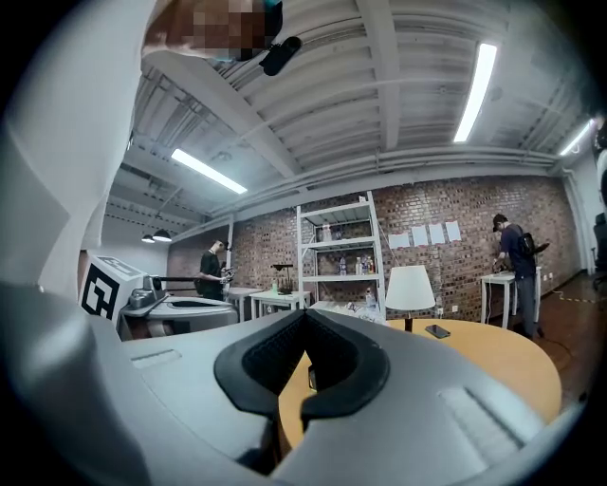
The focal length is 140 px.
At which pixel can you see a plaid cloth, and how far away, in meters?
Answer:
I don't see the plaid cloth anywhere in the frame.
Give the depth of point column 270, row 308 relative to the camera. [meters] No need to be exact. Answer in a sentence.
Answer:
From the viewpoint of this photo, point column 270, row 308 is 2.4 m away.
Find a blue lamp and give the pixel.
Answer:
I can't find the blue lamp in this picture.
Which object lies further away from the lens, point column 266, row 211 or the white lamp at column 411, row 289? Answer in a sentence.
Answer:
Between point column 266, row 211 and the white lamp at column 411, row 289, the one lying at greater depth is point column 266, row 211.
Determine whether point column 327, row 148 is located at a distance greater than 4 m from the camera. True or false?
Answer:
false
